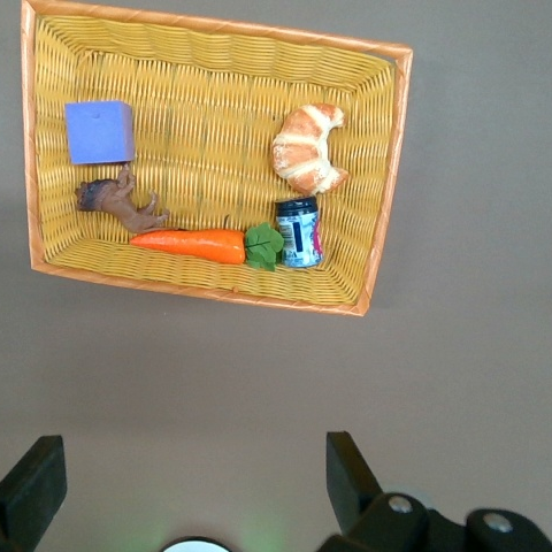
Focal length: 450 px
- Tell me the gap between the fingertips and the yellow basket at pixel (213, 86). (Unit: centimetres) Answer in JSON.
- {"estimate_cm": 44.5}
